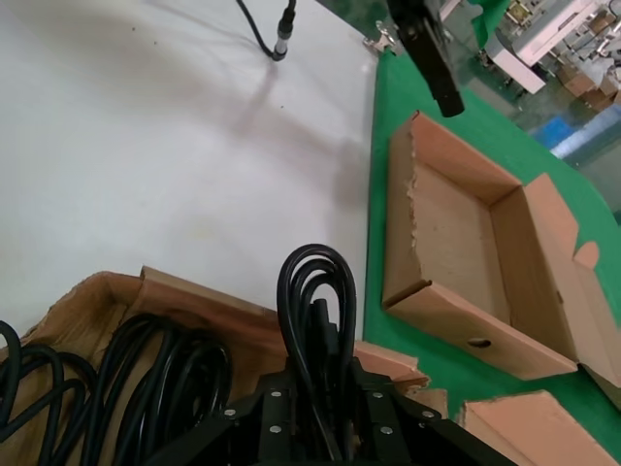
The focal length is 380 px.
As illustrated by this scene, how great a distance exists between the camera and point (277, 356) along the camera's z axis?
252 mm

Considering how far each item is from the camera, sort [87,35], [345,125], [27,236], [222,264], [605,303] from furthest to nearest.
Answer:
[605,303]
[345,125]
[87,35]
[222,264]
[27,236]

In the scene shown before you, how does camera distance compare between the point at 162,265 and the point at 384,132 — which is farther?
the point at 384,132

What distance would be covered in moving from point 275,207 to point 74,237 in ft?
0.511

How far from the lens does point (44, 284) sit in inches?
8.31

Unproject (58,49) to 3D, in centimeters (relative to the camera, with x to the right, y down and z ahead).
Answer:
(-21.0, -15.4, 31.1)

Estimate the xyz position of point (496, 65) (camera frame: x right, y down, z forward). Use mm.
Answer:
(2292, -2112, 4695)

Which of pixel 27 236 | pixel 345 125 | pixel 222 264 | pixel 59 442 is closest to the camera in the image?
pixel 59 442

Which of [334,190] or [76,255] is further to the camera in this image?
[334,190]

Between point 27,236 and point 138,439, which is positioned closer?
point 138,439

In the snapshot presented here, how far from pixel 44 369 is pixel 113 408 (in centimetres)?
3.7

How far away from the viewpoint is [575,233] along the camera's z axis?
0.558 meters

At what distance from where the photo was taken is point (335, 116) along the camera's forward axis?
0.477 m

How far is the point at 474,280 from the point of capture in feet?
1.339

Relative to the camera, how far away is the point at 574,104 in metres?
5.367

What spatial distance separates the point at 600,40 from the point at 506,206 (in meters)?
6.583

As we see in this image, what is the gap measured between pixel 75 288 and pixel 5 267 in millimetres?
64

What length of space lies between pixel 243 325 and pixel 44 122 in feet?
0.673

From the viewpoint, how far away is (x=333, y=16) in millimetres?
669

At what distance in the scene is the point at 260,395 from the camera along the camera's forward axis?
11.9cm

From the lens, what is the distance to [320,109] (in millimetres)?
470

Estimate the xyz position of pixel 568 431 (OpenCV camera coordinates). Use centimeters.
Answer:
(17.8, 13.7, 26.1)

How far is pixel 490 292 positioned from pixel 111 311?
366 mm
